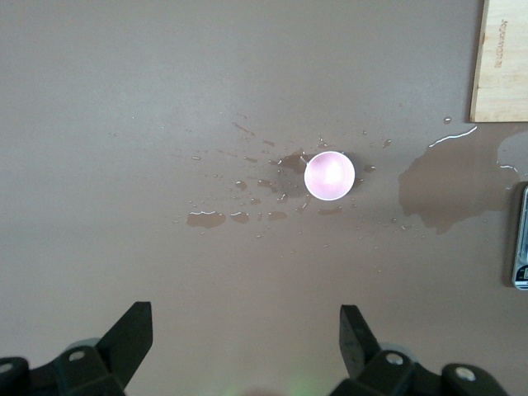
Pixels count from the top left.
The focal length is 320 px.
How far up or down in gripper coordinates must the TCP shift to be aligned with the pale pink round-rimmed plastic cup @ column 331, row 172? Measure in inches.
up: 3.0
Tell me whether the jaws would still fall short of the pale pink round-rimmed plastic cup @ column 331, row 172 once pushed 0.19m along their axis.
yes
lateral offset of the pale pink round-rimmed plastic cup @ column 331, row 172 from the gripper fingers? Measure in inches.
right: 4.6
